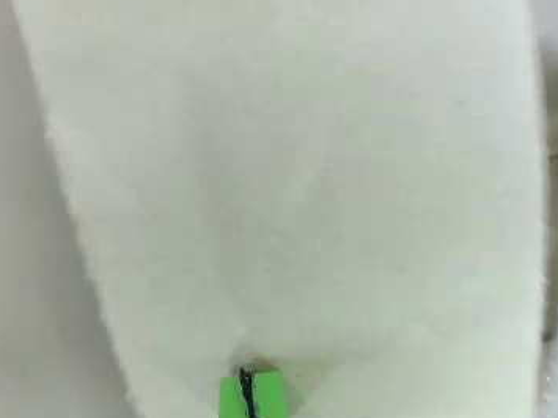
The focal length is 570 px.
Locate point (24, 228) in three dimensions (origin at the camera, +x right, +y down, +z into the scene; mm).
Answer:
(-106, 8, 221)

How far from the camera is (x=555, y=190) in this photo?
9.49 inches

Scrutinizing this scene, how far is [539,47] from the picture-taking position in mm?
220

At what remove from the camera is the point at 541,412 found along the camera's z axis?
284 millimetres

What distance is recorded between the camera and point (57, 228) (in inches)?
8.75

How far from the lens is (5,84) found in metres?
0.201

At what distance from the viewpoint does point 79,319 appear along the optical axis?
9.31 inches

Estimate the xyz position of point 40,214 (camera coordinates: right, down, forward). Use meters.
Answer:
(-0.098, 0.002, 0.219)

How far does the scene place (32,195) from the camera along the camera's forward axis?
216mm

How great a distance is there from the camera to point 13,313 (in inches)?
9.14

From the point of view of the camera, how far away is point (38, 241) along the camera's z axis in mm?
223
